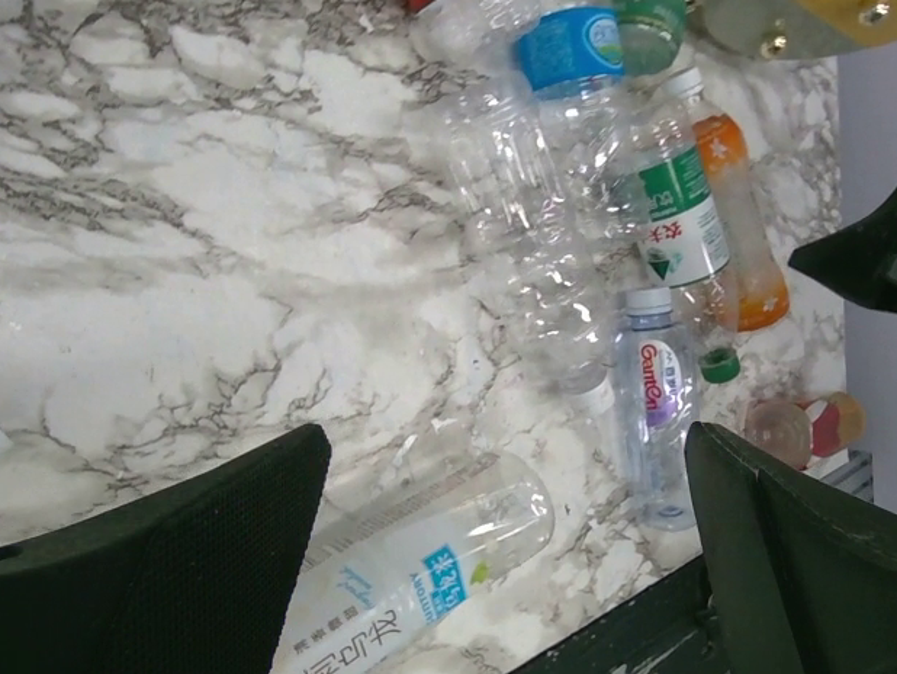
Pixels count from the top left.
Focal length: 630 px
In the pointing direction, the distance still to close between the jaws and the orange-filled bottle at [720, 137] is 0.344 m.
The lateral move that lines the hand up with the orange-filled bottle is 0.149 m right.
